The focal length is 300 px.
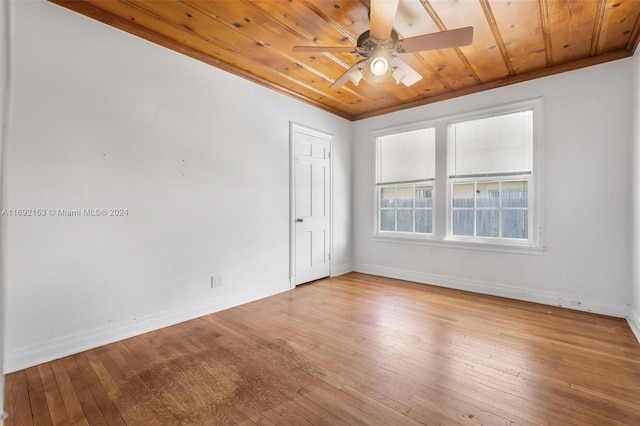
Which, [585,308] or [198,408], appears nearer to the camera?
[198,408]

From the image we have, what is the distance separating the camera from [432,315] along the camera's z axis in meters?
3.15

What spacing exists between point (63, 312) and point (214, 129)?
2.14 metres

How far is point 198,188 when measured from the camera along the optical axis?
3.16 metres

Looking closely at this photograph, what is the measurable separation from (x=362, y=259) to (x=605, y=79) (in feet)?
12.4

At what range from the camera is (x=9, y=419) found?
1.71m

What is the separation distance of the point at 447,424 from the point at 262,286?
2.61m

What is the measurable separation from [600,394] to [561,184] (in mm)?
2335

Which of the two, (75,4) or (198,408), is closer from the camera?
(198,408)

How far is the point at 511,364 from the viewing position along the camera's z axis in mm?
2199

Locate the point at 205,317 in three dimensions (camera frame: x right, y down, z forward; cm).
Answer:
(-121, 111, 314)

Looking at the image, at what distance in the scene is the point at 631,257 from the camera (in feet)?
9.87

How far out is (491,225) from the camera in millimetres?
3889

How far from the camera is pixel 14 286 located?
84.1 inches

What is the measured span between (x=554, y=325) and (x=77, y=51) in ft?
16.1

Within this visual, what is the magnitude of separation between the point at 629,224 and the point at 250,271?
4118 millimetres

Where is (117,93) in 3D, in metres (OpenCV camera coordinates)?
(-1.78, -1.05, 2.61)

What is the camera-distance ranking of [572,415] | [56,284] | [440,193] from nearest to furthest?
1. [572,415]
2. [56,284]
3. [440,193]

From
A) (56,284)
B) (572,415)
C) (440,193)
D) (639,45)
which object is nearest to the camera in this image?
(572,415)

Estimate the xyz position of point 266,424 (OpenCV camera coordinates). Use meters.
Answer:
(-0.30, 1.17, 1.64)

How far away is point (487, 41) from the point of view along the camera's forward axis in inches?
113

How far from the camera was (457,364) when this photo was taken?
2205 mm

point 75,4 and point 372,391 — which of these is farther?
point 75,4
